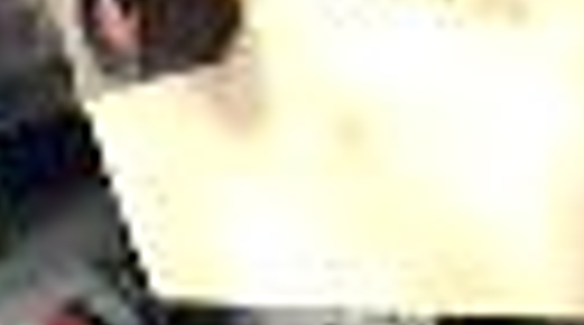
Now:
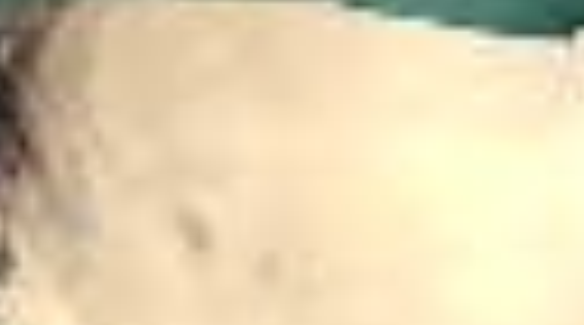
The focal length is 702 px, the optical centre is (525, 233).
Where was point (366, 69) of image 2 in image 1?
out of view
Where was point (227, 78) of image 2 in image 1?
out of view
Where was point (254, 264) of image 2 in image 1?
out of view
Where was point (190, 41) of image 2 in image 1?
out of view
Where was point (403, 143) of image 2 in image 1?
out of view
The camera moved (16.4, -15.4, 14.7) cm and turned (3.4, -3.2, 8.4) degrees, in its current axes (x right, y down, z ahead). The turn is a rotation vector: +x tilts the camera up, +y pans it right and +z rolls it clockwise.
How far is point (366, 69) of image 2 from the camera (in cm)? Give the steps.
Match in image 1: out of view, so can't triangulate
Depth by eye ≈ 11.3 cm
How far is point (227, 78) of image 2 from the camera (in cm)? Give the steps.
Match in image 1: out of view, so can't triangulate
Depth by eye ≈ 13.4 cm
